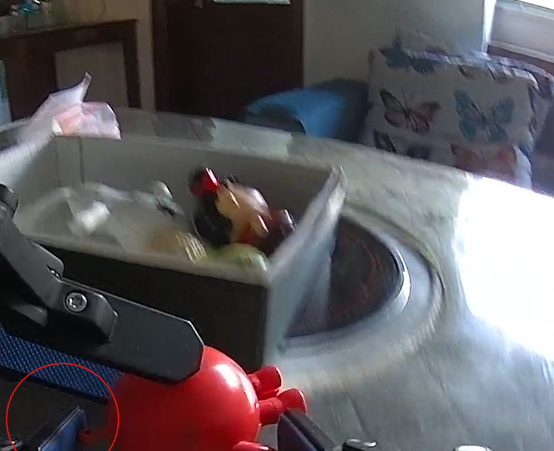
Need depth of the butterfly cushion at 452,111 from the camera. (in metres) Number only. 1.522
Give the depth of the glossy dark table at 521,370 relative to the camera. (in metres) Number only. 0.278
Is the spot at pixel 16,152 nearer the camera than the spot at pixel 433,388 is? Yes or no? no
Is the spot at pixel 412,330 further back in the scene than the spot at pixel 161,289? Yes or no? yes
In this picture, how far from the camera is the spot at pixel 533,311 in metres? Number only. 0.341
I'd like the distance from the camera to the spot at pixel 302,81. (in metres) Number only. 2.125
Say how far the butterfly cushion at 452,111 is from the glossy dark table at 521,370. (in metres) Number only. 1.389
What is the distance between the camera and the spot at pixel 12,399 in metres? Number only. 0.222
